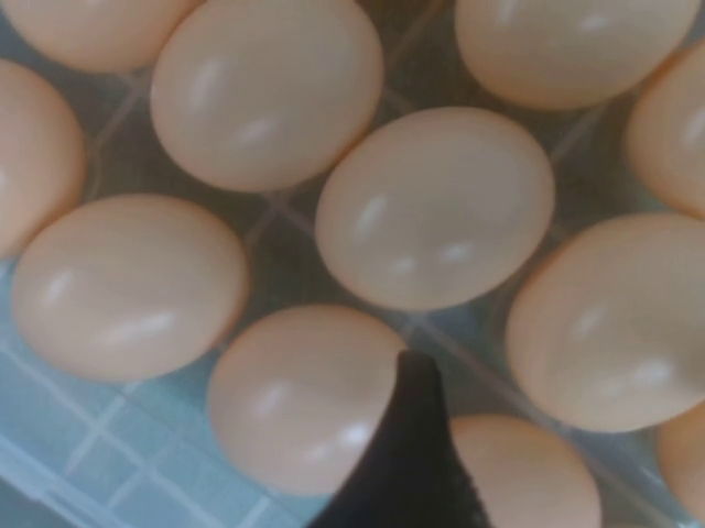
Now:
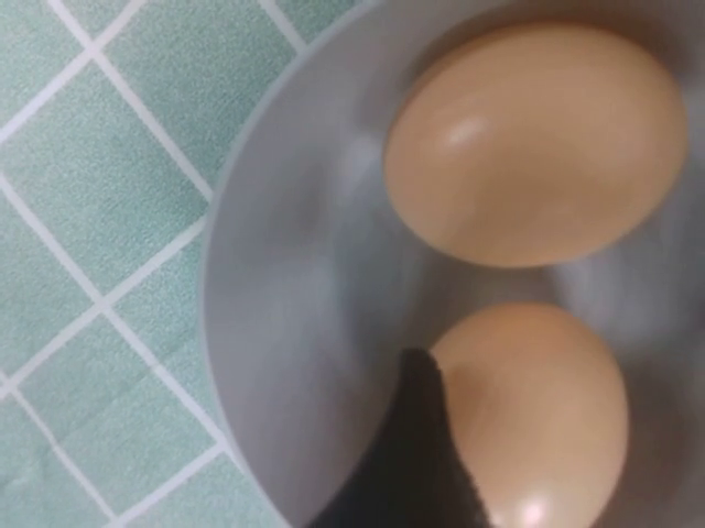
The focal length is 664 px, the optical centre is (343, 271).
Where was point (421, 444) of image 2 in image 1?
on the gripper
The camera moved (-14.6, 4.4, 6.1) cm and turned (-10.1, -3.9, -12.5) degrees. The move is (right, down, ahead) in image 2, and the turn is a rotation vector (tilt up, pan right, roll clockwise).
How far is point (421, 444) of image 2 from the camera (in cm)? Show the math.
Same point in image 1: it moves with the camera, so can't triangulate
Estimated depth ≈ 8.0 cm
